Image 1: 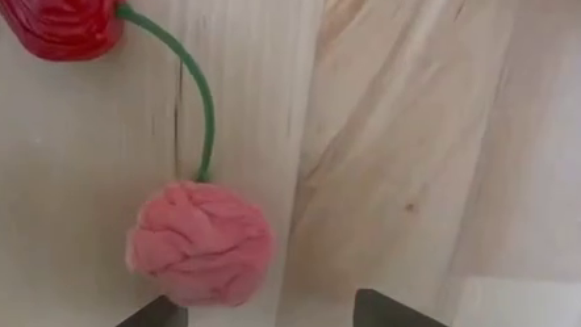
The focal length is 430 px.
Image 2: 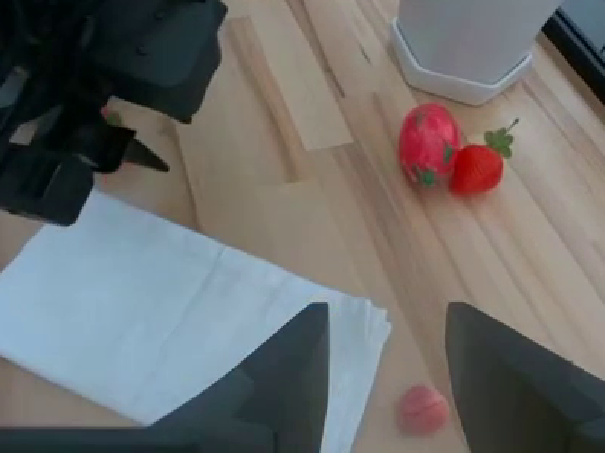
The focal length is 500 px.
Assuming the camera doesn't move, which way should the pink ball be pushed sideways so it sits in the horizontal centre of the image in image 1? right
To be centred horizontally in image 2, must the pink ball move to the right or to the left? left
